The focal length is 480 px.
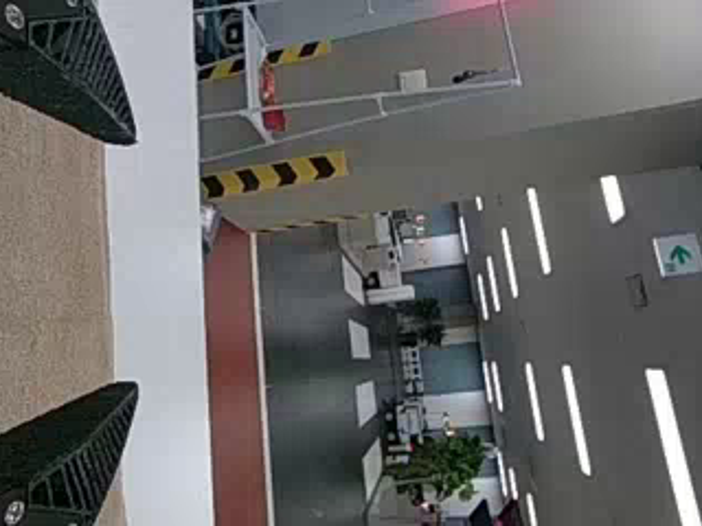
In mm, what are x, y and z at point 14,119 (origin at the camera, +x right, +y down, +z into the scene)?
(-237, -101, 319)

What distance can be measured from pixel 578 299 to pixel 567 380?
4.254 ft

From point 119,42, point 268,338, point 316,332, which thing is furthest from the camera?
point 316,332

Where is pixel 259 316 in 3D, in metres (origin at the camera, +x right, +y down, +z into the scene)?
(-0.629, 0.369, 3.244)

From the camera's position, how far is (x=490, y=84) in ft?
6.346

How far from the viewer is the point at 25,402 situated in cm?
30.5

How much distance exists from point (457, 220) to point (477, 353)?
3.363 metres

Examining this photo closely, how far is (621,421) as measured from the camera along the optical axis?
4.511m

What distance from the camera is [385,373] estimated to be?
33.226 feet

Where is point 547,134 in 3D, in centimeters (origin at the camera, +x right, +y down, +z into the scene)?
(87.3, -57.4, 216.9)

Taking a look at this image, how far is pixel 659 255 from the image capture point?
2808 millimetres

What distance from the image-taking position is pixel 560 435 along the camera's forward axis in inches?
268.31

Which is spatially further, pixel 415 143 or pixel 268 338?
pixel 268 338

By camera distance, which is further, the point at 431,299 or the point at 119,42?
the point at 431,299

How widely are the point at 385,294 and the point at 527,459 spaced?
413.0cm

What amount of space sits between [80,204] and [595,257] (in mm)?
4932

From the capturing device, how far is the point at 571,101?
2103 millimetres

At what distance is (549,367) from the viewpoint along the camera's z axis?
6891 mm

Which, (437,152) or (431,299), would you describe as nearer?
(437,152)

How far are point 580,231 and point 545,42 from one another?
10.413 ft

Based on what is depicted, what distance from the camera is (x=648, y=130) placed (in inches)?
88.40

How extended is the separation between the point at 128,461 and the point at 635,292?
4.085 m

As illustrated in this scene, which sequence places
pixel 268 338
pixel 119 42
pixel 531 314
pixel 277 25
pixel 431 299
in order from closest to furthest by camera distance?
pixel 119 42, pixel 277 25, pixel 268 338, pixel 531 314, pixel 431 299
